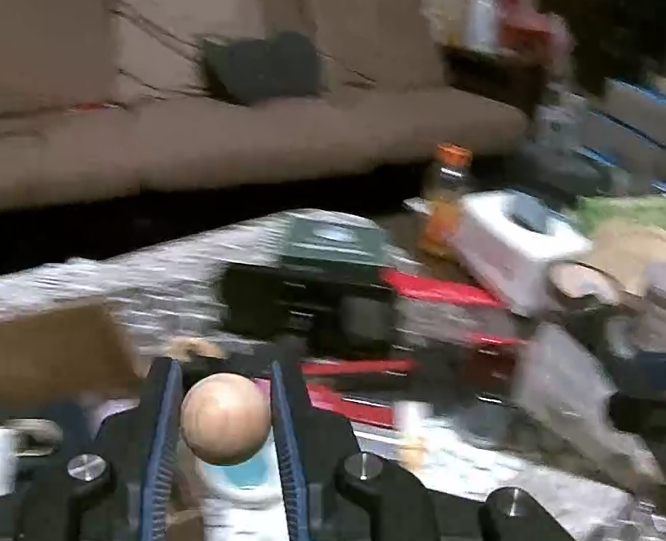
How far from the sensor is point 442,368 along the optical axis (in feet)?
1.688

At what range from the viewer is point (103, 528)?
0.066 m

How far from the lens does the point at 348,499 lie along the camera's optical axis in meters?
0.078

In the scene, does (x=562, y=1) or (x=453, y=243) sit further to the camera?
(x=562, y=1)

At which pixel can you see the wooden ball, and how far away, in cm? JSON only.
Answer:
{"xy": [225, 419], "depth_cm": 10.5}

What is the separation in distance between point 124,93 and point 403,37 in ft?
3.428

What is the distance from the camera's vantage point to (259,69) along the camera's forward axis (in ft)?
4.619

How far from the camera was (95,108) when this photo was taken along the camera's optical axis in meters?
1.373

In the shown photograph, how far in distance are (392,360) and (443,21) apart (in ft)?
6.419

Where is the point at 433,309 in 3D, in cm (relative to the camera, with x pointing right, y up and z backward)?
(12.6, -4.8, -60.5)

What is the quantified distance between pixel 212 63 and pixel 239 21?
0.814 ft

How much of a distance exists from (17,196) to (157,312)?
68.9 cm

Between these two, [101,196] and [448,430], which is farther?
[101,196]

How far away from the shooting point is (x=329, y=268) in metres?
0.496

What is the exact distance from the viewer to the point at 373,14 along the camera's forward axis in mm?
1664

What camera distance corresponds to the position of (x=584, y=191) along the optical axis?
2.690 feet

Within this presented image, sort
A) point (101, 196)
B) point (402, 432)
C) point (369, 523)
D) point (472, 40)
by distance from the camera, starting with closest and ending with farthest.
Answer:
point (369, 523), point (402, 432), point (101, 196), point (472, 40)

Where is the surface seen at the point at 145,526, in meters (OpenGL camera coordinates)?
(-0.029, -0.043, -0.069)
